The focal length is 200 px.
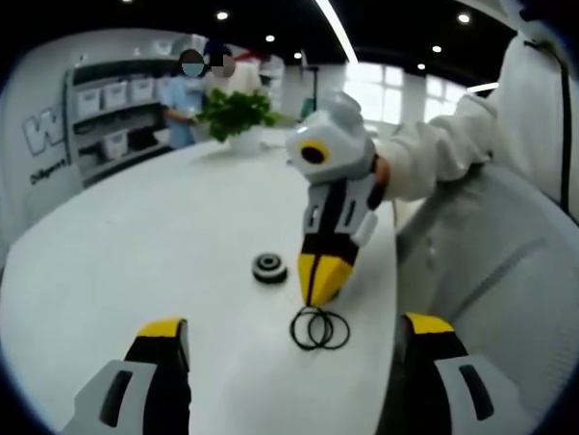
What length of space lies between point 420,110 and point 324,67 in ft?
8.405

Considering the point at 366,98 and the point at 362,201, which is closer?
the point at 362,201

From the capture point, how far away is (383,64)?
11.563 ft

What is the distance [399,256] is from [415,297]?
10.7cm

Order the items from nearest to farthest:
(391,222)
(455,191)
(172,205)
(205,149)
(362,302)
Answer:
(362,302) < (455,191) < (391,222) < (172,205) < (205,149)

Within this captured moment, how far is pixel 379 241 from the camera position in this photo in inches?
12.52

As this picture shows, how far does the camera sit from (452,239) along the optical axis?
0.209m

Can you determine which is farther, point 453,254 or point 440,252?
point 440,252

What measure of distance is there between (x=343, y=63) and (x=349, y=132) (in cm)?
543.9

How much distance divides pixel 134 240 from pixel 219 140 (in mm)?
618

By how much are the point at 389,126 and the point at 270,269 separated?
5104mm

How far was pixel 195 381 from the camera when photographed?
12.4 cm

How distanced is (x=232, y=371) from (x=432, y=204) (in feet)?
1.181

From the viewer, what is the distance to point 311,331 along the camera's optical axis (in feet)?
0.599

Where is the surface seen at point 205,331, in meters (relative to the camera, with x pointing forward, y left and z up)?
(0.174, 0.087, -0.116)

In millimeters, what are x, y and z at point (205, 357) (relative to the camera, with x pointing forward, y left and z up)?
(148, 80, -131)

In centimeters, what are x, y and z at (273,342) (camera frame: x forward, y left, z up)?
(17.1, 1.6, -12.0)

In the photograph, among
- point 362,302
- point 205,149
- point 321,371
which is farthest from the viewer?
point 205,149

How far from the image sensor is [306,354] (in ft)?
0.524

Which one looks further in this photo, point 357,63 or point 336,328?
point 357,63

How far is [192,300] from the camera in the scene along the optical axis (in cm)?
20.7

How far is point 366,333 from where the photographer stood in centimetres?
17.6

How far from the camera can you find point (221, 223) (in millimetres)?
356
